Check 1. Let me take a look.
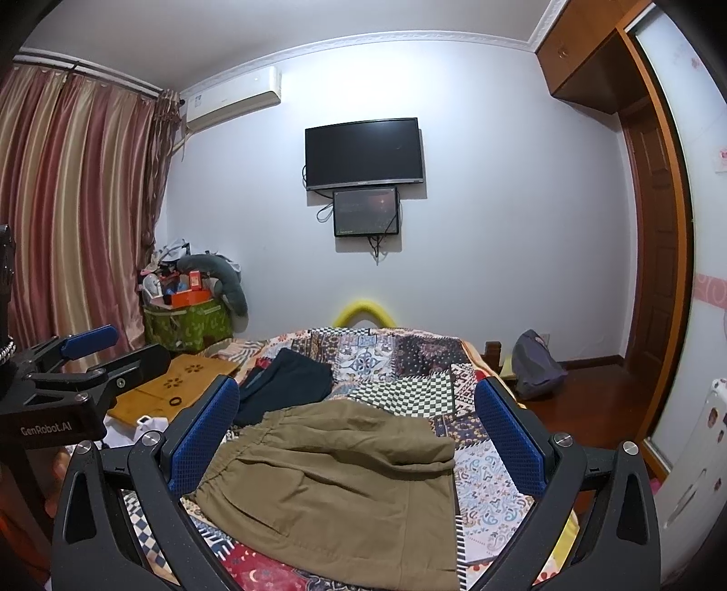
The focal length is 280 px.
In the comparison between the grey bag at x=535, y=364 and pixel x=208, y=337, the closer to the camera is the grey bag at x=535, y=364.
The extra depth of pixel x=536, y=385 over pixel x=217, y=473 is 3.3 ft.
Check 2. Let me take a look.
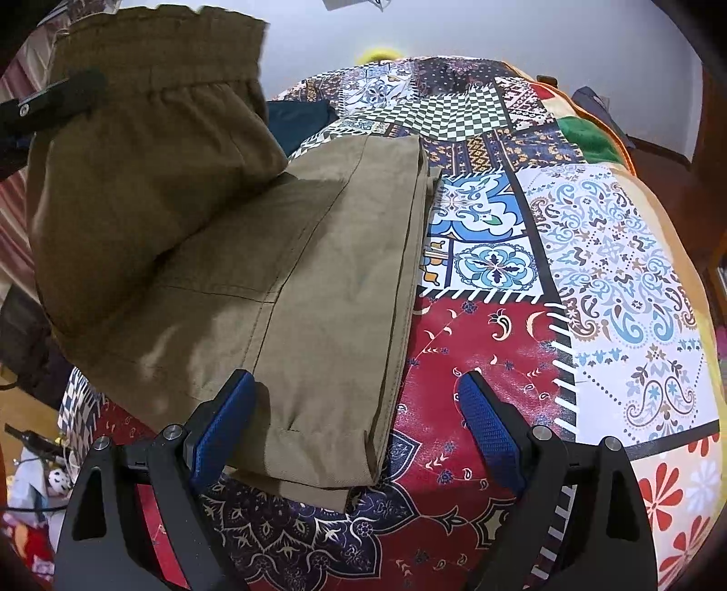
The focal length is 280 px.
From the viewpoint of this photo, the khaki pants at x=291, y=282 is 0.5 ft away.
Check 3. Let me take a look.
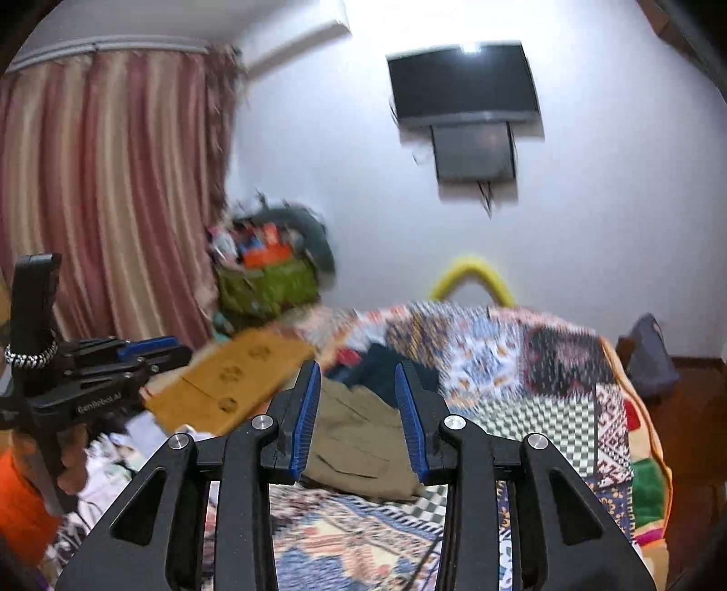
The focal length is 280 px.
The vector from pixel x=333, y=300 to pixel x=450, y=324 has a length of 4.1 ft.
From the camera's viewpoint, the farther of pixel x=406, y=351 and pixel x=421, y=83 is pixel x=421, y=83.
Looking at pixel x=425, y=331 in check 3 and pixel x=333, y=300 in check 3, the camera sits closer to pixel x=425, y=331 in check 3.
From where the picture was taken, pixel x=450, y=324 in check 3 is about 2.5 ft away.
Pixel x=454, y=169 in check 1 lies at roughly 5.0 ft from the camera.
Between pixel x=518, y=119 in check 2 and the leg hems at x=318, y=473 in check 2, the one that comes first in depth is the leg hems at x=318, y=473 in check 2.
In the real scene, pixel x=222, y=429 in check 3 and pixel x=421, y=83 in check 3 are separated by 5.3 ft, point to point.
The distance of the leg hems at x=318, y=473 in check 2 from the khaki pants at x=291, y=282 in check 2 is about 0.3 ft.
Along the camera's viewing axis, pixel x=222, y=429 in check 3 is 1.9 ft out.
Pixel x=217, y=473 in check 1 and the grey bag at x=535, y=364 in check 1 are 5.4 ft apart.
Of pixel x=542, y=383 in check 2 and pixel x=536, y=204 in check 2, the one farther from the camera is pixel x=536, y=204 in check 2.
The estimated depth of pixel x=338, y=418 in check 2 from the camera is 0.4 ft.
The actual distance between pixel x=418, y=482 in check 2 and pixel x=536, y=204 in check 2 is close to 0.7 ft.
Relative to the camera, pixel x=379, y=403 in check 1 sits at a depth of 2.1 ft.
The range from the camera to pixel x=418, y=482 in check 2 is 0.3 ft.
